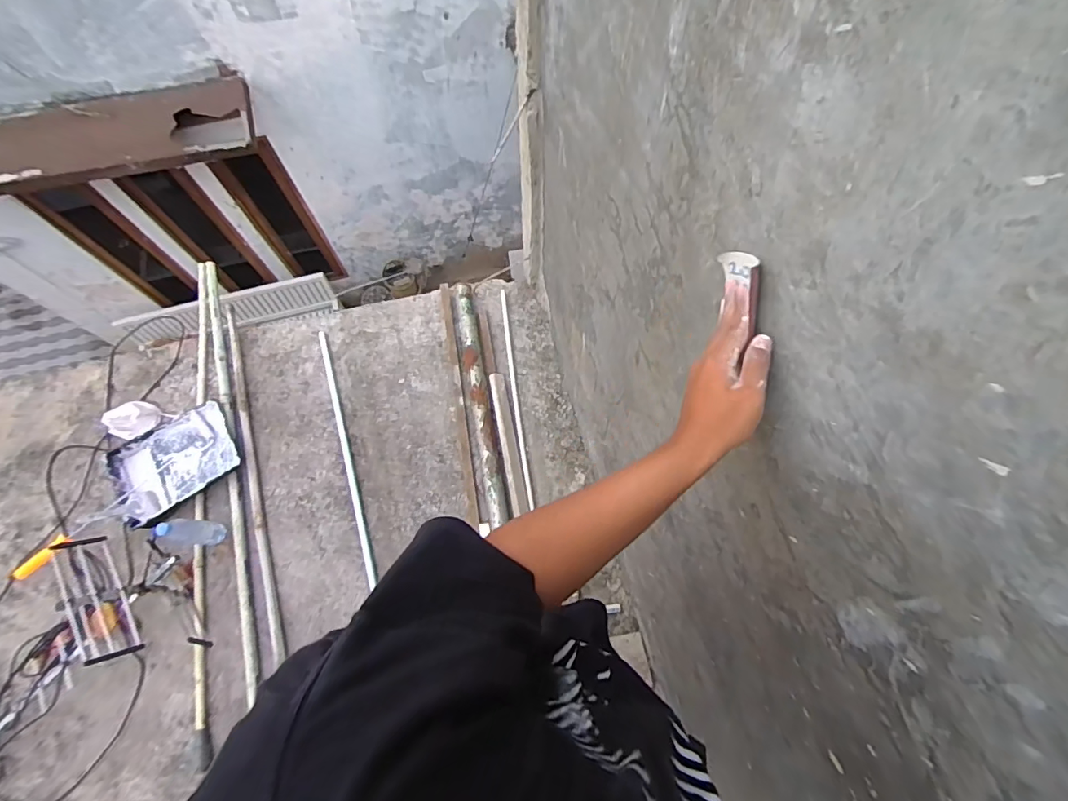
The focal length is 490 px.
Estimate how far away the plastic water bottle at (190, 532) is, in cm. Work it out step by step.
Edge pixels: (152, 529), (227, 535)
Physical size ≈ 21.1 cm
Apparent size = √((227 - 152)² + (535 - 529)²) = 75 px
Distance = focal length · physical size / apparent size = 490 · 21.1 / 75 = 137.9 cm
